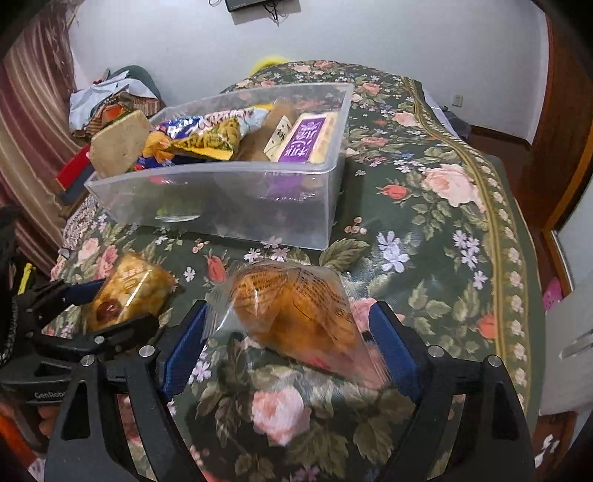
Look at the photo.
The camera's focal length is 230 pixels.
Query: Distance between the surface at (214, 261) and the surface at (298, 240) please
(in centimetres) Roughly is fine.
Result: 7 centimetres.
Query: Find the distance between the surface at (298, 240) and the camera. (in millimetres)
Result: 154 millimetres.
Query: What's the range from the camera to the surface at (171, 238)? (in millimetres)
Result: 189 millimetres.
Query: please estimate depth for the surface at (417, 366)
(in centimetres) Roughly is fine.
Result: 6 centimetres.
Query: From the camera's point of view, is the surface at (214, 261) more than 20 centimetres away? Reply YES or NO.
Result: NO.
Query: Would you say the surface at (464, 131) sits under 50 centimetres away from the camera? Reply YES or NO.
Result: NO.
